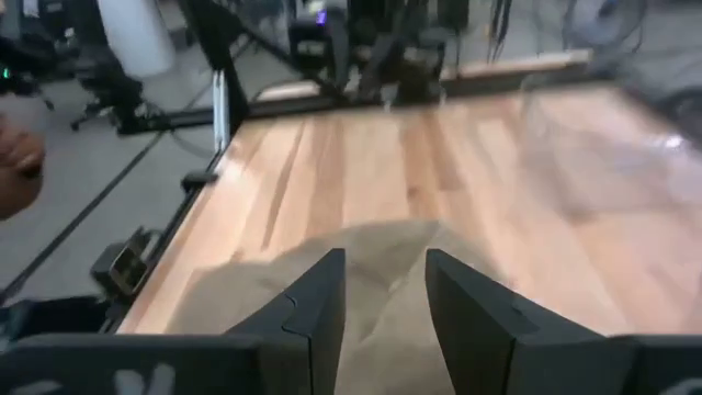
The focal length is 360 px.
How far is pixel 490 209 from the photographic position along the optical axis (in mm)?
445

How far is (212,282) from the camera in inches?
12.36

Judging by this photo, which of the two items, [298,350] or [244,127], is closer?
[298,350]

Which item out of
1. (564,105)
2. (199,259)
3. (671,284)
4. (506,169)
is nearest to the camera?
(671,284)

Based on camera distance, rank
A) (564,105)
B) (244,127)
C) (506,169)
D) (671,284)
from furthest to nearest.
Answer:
(244,127) → (564,105) → (506,169) → (671,284)

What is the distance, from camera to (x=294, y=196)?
0.52 m

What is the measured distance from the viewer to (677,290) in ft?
1.07

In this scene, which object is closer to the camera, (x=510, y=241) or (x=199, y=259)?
(x=510, y=241)

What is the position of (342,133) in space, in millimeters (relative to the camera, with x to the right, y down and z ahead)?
(-19, -124, 657)

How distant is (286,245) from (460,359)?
37.8 centimetres

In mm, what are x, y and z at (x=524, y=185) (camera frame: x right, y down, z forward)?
(227, -20, 470)

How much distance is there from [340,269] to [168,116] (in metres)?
0.83

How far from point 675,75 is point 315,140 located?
0.61 metres

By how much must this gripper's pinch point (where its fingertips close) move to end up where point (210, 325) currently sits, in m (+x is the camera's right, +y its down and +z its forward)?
(-0.122, 0.078, 0.166)

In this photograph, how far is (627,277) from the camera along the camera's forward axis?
1.129ft

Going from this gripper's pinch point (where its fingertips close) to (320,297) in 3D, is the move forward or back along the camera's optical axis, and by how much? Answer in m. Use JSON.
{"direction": "back", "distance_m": 0.037}

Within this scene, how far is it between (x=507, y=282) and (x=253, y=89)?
637 millimetres

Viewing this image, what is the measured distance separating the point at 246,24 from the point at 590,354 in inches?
27.91

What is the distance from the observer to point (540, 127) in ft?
1.90

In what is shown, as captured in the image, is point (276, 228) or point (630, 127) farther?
point (630, 127)

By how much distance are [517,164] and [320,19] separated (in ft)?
1.09

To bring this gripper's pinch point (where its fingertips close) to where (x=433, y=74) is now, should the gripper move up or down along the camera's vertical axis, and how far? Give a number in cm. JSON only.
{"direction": "up", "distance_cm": 16.9}

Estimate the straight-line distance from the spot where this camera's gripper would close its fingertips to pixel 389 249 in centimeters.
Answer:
15.1

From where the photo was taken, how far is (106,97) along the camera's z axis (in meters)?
0.72

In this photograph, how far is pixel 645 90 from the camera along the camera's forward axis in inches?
23.88

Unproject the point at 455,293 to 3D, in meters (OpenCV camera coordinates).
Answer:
(0.024, 0.021, 0.082)

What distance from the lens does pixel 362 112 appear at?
715 mm
